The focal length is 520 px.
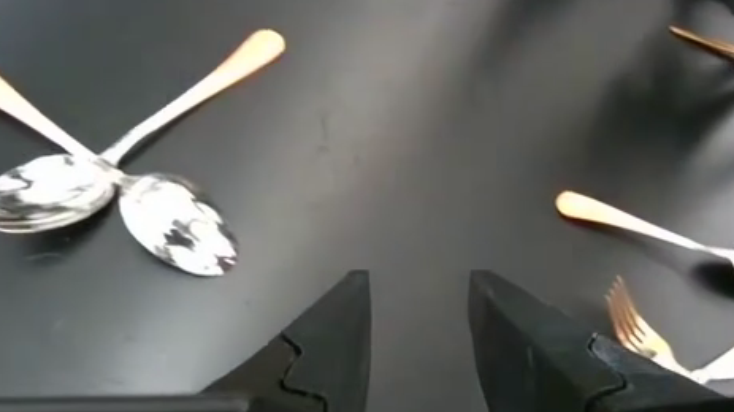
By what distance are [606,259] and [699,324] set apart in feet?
0.24

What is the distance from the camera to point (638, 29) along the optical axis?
1.476 ft

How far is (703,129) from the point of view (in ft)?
1.35

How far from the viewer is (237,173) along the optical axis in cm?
30.2

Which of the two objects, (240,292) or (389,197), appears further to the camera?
(389,197)

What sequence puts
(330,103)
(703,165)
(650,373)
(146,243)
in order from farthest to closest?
(703,165) > (330,103) > (146,243) > (650,373)

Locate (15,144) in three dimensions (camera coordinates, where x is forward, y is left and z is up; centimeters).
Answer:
(28.0, 19.2, 3.3)

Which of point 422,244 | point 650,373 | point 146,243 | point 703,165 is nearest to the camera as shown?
point 650,373

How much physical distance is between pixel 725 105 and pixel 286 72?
1.221 ft

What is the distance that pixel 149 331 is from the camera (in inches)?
10.02

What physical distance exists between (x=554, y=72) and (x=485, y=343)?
357 millimetres

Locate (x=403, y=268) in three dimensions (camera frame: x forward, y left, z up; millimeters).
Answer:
(299, -21, -36)

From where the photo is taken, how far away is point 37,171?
0.829 feet

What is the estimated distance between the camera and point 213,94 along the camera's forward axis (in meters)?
0.32

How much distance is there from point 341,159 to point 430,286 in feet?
0.31

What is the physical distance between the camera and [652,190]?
369 mm

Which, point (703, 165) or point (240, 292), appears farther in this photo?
point (703, 165)

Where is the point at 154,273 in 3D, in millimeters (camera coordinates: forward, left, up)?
(267, 110, -35)

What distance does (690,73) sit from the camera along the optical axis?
440mm

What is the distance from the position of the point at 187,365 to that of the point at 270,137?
140 millimetres

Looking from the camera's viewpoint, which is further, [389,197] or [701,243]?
[701,243]

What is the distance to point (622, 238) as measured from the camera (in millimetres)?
344

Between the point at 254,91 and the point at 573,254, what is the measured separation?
231 mm
